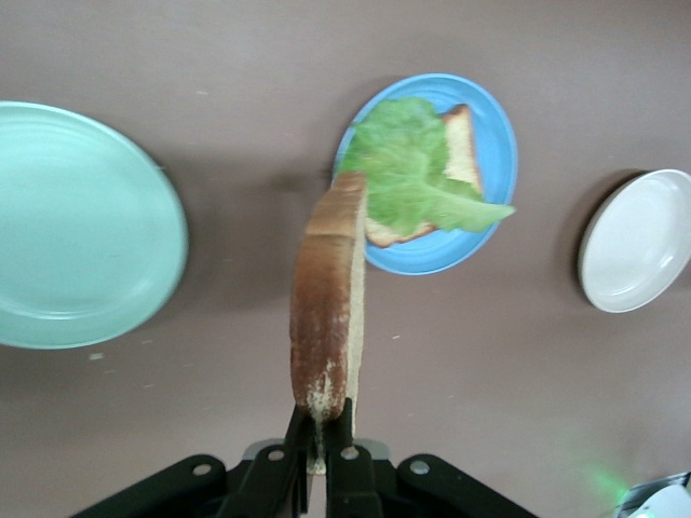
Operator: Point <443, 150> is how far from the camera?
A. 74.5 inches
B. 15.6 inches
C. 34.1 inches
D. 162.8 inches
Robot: B
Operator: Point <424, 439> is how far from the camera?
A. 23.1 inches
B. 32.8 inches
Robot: A
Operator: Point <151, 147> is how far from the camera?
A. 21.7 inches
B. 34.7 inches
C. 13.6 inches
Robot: C
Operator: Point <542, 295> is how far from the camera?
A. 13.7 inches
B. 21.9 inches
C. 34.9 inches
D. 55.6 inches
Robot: B
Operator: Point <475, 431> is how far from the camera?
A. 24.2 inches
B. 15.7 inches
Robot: A
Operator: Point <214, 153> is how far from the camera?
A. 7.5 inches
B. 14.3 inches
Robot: B
